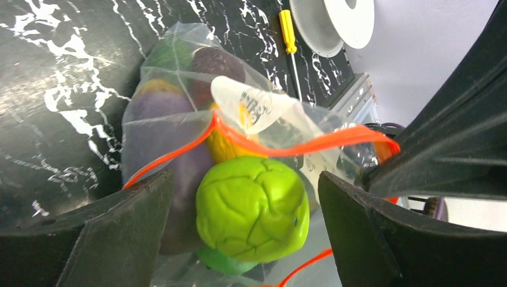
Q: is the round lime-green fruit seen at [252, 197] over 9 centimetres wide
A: No.
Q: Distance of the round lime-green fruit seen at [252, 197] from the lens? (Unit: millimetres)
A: ~144 millimetres.
